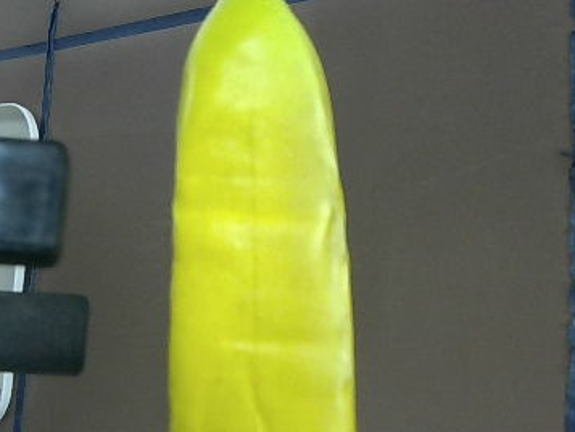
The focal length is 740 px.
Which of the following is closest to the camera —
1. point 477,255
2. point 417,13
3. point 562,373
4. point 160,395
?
point 562,373

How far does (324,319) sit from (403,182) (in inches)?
12.14

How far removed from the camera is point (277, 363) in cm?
12.0

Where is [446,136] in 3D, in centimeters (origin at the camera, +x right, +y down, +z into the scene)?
(8.5, -4.3, 41.2)

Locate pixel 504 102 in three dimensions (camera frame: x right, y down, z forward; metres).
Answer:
(0.111, -0.059, 0.398)

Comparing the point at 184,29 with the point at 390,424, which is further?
the point at 184,29

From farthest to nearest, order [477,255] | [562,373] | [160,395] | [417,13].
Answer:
[160,395]
[417,13]
[477,255]
[562,373]

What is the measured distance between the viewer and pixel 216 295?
122mm

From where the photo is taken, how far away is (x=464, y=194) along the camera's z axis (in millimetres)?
405

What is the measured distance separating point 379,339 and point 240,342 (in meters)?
0.311

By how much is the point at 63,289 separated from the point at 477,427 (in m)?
0.318

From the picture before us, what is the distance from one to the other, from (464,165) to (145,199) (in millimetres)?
227

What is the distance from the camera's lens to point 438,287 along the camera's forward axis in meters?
0.408

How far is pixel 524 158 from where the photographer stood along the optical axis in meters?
0.390

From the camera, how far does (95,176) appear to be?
553mm

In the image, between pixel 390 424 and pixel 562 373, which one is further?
pixel 390 424

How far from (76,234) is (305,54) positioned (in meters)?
0.458

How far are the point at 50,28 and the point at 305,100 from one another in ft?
1.728

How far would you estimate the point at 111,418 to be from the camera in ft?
1.713

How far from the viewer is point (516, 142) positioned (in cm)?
39.4

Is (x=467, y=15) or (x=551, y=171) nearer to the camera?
(x=551, y=171)

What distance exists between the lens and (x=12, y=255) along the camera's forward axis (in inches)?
6.59

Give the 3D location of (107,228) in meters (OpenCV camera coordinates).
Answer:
(-0.133, 0.009, 0.542)
